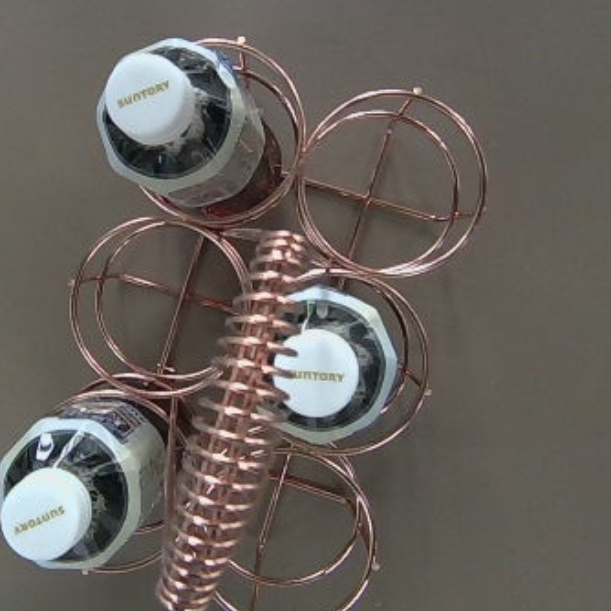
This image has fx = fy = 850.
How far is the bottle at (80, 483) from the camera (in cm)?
35.5
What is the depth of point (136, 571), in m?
0.527
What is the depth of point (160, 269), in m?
0.524
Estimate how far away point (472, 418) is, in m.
0.509
